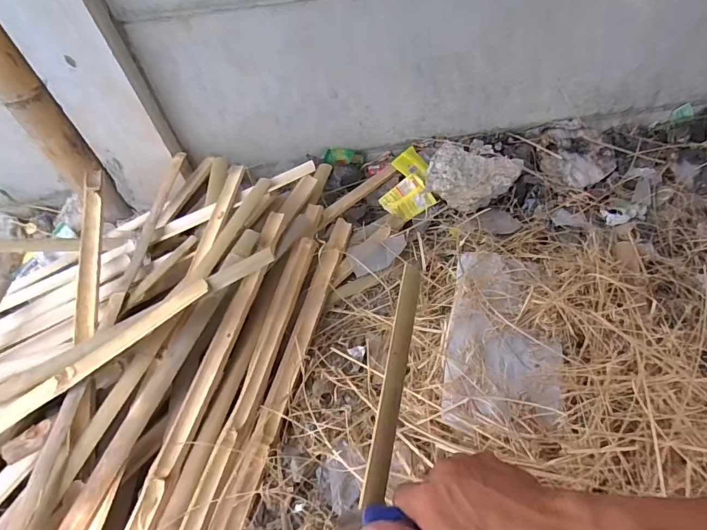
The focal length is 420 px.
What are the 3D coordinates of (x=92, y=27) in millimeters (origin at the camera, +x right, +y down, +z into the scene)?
(-488, -449, 834)

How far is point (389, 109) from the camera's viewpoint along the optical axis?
107.1 cm

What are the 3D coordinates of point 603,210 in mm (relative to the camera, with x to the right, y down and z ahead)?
(611, -133, 961)

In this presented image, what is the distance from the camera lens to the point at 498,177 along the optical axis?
98.5 centimetres

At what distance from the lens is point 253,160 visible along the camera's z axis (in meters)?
1.151

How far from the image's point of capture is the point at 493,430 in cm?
62.8

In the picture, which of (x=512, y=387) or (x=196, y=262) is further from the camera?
(x=196, y=262)

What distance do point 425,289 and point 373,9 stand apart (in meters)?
0.613

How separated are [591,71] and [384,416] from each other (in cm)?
107.0

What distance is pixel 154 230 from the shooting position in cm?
94.1

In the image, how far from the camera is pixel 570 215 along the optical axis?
0.972 m

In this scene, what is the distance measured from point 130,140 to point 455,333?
2.858 feet

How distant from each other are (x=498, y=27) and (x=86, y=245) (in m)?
0.985

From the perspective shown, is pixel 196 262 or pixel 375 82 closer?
pixel 196 262

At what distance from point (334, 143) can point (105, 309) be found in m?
0.658

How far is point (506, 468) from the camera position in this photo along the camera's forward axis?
0.998 feet

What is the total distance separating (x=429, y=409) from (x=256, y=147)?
2.642 ft

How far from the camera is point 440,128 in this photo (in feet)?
3.629

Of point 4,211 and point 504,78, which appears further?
point 4,211

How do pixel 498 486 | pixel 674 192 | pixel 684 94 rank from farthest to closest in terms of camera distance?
pixel 684 94 → pixel 674 192 → pixel 498 486

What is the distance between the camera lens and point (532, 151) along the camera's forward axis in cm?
106.6

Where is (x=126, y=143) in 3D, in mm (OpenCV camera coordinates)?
(-531, -287, 1037)

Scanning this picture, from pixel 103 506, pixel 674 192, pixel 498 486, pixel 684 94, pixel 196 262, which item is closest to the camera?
pixel 498 486
